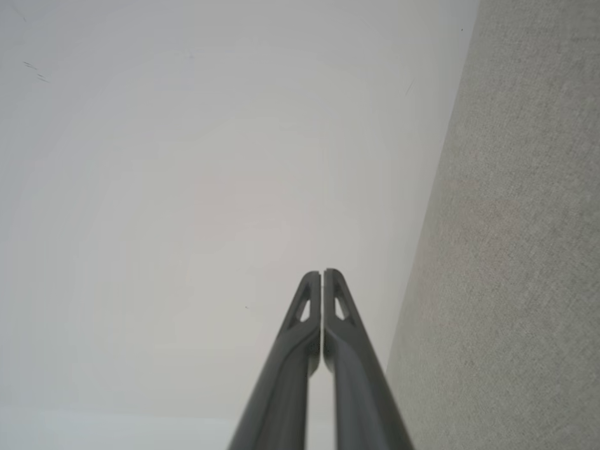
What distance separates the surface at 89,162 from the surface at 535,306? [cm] 57.6 centimeters
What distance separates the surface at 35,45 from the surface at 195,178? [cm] 27.2 centimeters
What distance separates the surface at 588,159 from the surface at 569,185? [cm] 1.7 centimeters
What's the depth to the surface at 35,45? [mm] 428 millimeters
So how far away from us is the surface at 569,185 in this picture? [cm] 16.5 centimeters
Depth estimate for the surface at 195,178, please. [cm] 50.0 centimeters
